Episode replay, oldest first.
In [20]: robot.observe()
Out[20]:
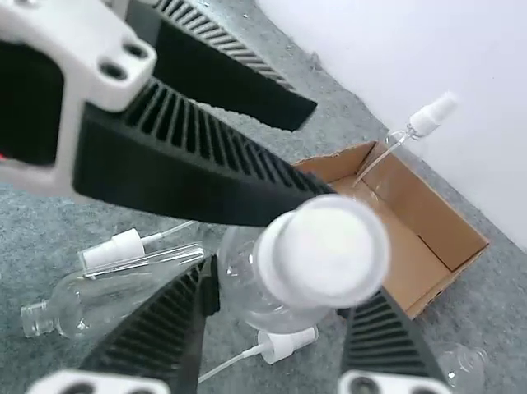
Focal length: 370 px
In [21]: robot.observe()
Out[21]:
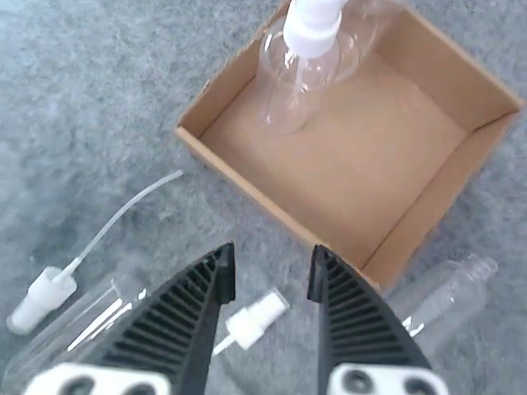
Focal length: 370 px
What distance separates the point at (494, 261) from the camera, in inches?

11.2

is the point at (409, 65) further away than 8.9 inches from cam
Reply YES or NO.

YES

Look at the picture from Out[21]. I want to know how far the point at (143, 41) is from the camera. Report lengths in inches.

11.5

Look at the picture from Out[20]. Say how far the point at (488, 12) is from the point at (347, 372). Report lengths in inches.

19.4

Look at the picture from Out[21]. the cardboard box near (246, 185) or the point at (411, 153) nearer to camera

cardboard box near (246, 185)

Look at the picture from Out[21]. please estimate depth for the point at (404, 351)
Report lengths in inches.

3.4

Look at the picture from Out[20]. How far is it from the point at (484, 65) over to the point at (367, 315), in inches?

18.2

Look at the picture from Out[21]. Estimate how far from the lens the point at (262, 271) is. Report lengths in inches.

10.5

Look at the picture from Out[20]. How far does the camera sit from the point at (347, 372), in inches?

3.1

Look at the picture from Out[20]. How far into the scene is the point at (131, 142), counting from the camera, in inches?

2.7

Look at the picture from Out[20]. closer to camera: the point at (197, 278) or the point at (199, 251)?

point at (197, 278)

